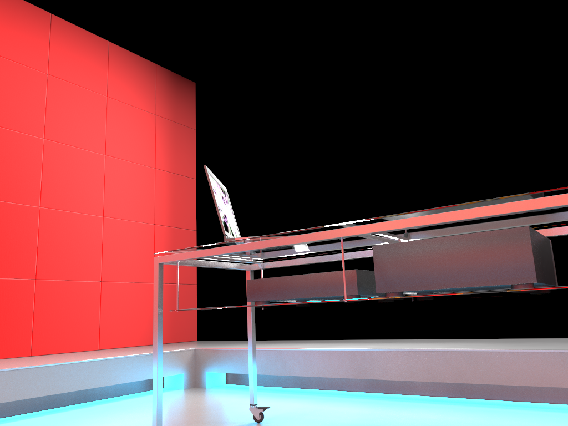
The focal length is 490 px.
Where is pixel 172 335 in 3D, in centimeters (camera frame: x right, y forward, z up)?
(-95, 418, -104)

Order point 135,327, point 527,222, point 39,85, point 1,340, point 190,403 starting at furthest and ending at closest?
point 135,327 > point 39,85 > point 1,340 > point 190,403 > point 527,222

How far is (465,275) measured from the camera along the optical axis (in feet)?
4.28

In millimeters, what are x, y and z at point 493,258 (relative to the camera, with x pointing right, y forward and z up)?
(542, 1270, -117)

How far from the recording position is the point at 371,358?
256cm

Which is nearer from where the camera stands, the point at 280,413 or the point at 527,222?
the point at 527,222

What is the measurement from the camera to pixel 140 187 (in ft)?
13.6

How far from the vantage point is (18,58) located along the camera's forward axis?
11.3 feet

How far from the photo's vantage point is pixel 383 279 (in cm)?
144

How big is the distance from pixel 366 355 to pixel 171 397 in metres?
1.18

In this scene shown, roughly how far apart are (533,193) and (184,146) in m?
3.90

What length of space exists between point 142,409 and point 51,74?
2.52 m

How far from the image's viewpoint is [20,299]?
321 cm

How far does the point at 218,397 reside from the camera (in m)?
2.81

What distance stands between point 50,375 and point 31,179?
58.9 inches

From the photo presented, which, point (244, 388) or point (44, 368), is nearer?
point (44, 368)

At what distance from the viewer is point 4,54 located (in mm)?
3371

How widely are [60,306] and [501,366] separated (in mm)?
2807

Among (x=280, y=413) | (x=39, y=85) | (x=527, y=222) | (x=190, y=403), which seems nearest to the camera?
(x=527, y=222)

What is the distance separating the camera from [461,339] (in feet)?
9.92

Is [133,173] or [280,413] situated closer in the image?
[280,413]

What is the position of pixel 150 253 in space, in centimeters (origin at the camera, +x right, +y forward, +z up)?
(-112, 413, -34)

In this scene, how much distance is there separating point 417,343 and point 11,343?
253 centimetres
